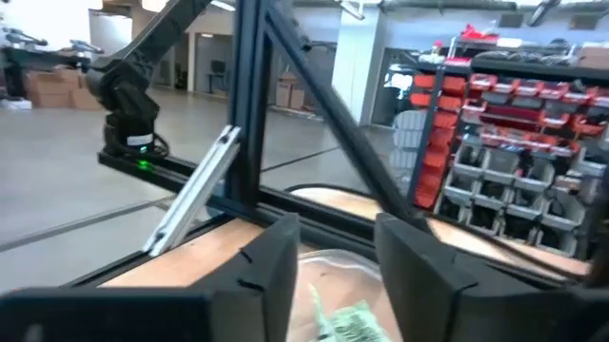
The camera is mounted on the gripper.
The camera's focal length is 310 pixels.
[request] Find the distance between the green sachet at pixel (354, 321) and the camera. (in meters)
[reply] Approx. 0.216m.
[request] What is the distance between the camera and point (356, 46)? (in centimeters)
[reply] Approx. 489.8cm.
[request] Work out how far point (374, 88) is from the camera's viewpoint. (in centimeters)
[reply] Approx. 489.6cm.
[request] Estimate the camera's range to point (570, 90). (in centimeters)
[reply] Approx. 143.5cm.
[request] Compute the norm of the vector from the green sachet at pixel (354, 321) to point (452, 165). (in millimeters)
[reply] Approx. 1828mm.
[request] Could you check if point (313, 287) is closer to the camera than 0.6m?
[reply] Yes.
